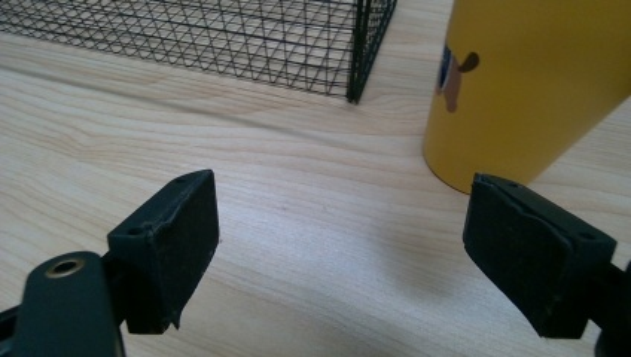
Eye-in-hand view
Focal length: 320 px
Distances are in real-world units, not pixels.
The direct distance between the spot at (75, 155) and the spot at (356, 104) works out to seventeen centimetres.
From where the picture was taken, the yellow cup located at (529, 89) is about eleven centimetres away.
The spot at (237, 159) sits eighteen centimetres from the camera.
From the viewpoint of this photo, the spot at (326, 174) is eighteen centimetres away.
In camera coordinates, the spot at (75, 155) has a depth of nineteen centimetres.
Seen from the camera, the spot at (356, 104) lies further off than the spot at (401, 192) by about four centimetres.
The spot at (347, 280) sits fourteen centimetres from the camera.
